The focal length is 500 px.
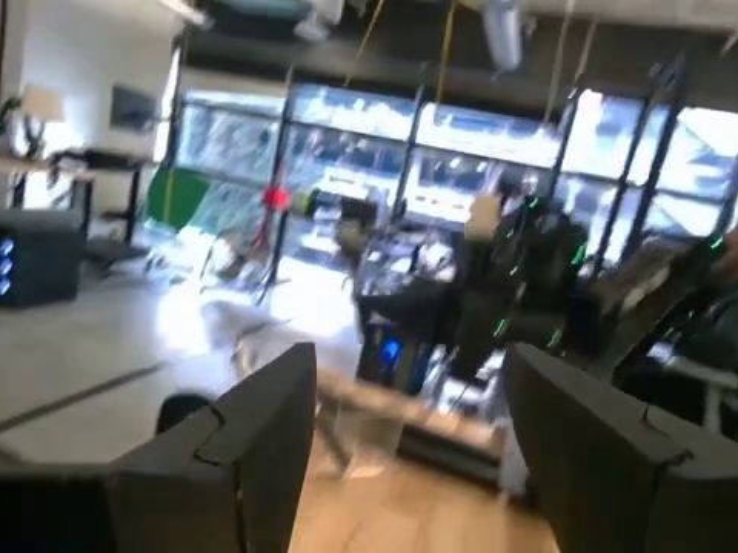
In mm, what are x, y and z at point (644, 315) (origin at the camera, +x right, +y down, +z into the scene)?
(329, 47, 590)

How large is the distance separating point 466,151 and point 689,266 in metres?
3.624

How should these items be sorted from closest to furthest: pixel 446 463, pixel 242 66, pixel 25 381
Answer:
pixel 446 463, pixel 25 381, pixel 242 66

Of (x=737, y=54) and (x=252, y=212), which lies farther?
(x=252, y=212)

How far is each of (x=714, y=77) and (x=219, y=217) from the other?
4.165 meters

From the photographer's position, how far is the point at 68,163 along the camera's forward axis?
3416 mm

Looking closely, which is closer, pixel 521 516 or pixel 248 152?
pixel 521 516

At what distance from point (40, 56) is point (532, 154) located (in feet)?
12.356

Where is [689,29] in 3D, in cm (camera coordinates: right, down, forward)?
(233.3, -179.7, 360.0)

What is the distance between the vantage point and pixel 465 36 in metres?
4.018

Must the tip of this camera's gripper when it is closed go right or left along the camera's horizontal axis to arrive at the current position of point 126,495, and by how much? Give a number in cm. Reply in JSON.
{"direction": "left", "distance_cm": 2.8}

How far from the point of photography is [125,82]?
13.741 ft

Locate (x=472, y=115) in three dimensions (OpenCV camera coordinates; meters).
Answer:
(0.841, -1.302, 4.041)

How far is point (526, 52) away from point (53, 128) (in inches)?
138.82

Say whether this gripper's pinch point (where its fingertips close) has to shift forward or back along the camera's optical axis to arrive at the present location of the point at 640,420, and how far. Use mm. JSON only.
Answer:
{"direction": "back", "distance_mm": 40}

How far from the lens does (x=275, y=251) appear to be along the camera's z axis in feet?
14.370

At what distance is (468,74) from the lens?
4.033 m

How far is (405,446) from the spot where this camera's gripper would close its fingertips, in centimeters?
56.4

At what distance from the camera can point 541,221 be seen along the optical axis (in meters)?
0.471

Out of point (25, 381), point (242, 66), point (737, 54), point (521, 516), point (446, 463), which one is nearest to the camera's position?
point (521, 516)

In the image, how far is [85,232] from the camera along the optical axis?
3329 mm

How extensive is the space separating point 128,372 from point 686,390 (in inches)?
97.52

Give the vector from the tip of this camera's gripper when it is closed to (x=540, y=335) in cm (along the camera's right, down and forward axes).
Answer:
(15.2, 3.6, 36.1)

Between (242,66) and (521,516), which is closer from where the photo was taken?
(521,516)

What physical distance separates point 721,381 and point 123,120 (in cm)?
442.8

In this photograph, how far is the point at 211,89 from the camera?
4661 millimetres

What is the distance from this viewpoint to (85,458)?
1.785 meters
